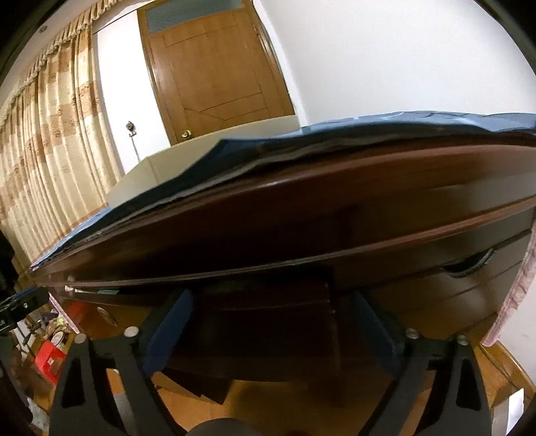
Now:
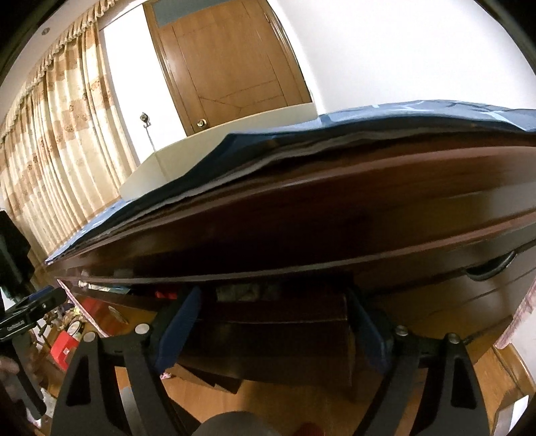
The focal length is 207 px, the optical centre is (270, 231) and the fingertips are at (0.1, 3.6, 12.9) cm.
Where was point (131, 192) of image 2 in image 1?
[119, 197]
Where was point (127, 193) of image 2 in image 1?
[115, 199]
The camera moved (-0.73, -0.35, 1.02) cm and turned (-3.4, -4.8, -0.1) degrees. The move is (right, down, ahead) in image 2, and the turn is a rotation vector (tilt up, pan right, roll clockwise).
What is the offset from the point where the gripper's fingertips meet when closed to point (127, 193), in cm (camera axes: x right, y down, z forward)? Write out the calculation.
Same point in image 1: (115, 199)
Lens distortion: too large to triangulate
Estimated depth: about 25.2 cm
Right of the camera: about -21.4 cm
Down from the camera: about -5.7 cm
Offset = (right, down, depth) - fingertips = (-21.4, -5.7, 25.2) - (0.1, 3.6, 12.9) = (-21.5, -9.3, 12.3) cm
Between the fingers? no
